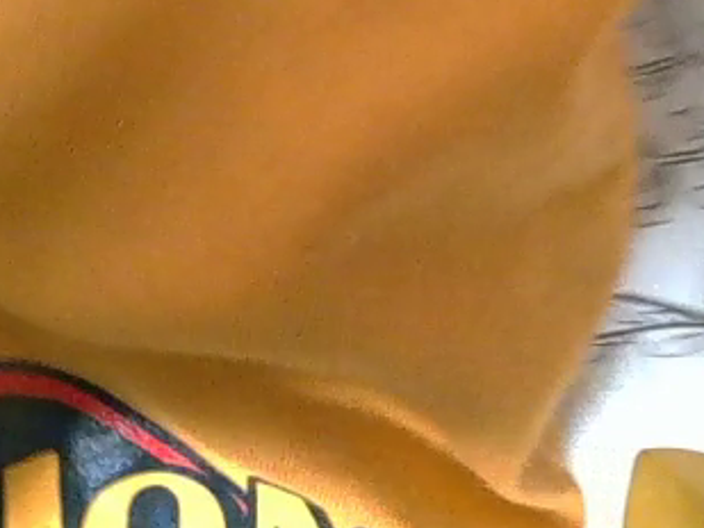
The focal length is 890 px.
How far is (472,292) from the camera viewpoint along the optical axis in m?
0.11

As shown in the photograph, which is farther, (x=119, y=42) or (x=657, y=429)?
(x=657, y=429)

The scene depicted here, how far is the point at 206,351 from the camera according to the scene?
0.11m

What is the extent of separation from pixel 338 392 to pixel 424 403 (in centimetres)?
1.1

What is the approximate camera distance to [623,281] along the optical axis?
0.12 m

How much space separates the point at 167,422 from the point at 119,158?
32mm

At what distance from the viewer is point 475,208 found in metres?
0.11

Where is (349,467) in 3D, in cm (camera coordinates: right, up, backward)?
(0.0, -2.4, -11.0)

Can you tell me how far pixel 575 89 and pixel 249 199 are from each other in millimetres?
40

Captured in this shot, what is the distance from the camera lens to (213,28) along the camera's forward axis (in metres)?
0.10

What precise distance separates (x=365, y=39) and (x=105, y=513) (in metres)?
0.06

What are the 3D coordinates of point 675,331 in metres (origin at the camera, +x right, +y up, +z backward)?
(0.040, -0.008, -0.115)

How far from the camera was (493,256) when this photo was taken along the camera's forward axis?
0.11 m

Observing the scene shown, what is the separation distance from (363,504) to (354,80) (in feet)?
0.16

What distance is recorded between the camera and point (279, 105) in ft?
0.33

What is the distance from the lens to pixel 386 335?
4.36 inches

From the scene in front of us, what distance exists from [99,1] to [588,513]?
0.299ft

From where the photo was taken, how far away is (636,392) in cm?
11.9

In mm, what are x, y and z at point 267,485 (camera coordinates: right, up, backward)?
(-10, -26, -109)
